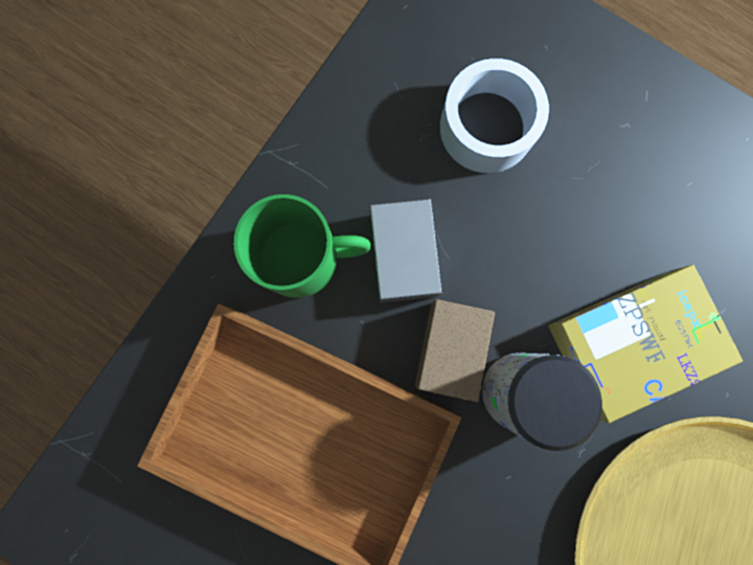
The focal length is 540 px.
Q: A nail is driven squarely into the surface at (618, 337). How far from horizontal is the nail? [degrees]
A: 90
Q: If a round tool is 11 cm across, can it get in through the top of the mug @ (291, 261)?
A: nope
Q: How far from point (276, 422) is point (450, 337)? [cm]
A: 18
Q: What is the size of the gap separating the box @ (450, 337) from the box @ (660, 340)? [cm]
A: 6
